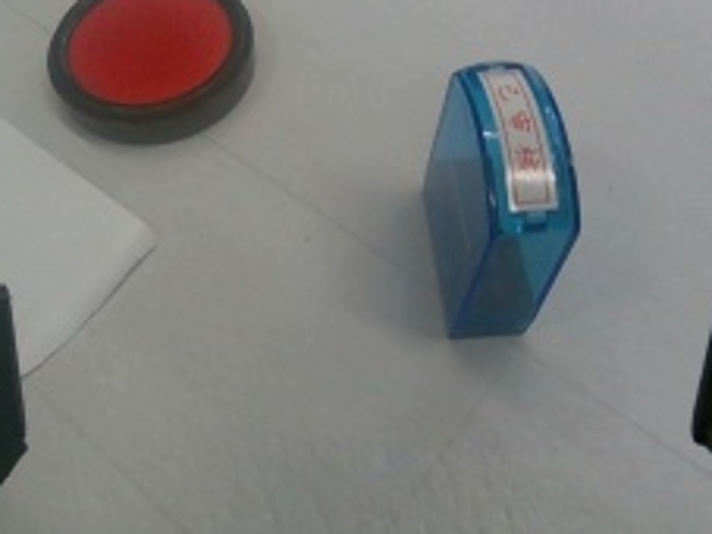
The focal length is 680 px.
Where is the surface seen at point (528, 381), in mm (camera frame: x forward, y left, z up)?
(185, -45, -30)

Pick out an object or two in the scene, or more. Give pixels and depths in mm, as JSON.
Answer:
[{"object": "blue stamp", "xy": [500, 196], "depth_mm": 145}]

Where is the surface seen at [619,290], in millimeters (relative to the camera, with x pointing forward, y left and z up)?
(197, -73, -7)

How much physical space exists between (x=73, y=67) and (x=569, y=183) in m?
0.162

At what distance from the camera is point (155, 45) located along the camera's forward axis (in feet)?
0.727

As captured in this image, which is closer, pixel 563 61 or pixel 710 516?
pixel 710 516

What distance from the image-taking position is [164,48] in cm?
22.1

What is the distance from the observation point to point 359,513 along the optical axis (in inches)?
6.66

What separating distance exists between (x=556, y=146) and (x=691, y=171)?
0.294 ft

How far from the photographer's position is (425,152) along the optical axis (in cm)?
21.8

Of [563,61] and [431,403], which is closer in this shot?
[431,403]

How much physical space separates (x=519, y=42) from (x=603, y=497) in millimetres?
149

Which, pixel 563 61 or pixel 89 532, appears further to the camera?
pixel 563 61

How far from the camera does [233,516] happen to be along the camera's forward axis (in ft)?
0.550

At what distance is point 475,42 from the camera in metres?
0.239

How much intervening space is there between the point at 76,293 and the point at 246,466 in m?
0.072

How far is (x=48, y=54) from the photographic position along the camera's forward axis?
0.220 m

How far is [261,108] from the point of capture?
8.85 inches
